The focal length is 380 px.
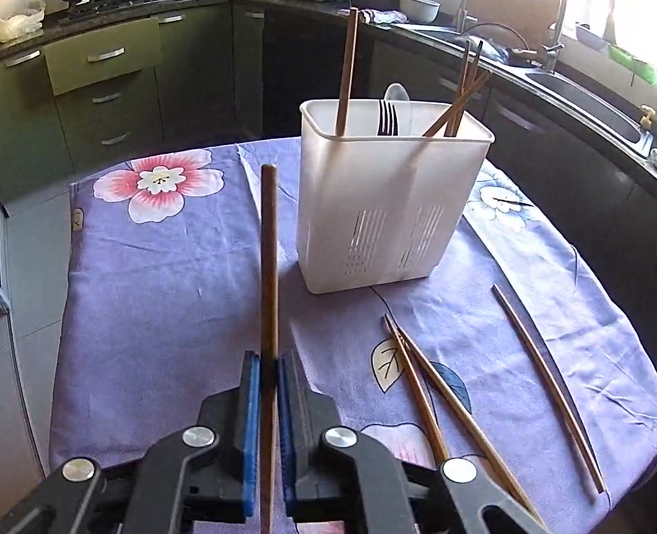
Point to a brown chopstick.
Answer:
[269,267]

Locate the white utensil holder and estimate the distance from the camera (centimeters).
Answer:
(392, 202), 27.7 centimeters

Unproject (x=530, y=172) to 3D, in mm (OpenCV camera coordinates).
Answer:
(487, -218, 793)

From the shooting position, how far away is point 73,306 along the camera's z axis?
0.290 metres

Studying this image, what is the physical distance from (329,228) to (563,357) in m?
0.269

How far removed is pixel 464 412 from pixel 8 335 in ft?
4.465

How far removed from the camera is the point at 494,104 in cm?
79.2

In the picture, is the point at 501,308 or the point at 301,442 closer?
the point at 301,442

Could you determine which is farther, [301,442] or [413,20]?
[413,20]

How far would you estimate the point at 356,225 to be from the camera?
0.285 m

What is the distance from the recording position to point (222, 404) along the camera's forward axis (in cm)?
9.1

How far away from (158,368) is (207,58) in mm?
1675

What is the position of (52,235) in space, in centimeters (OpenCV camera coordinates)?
(-113.6, -13.9, 127.8)

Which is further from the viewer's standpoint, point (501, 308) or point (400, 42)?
point (400, 42)

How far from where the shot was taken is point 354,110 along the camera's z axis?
10.77 inches

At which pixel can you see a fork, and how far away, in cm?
(386, 116), 27.8 cm

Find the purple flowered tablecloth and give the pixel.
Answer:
(170, 261)

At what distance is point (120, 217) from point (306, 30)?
1.113m

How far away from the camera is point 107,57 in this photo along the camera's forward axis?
1.124m

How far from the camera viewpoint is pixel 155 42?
4.026 feet

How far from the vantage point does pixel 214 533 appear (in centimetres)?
19.1
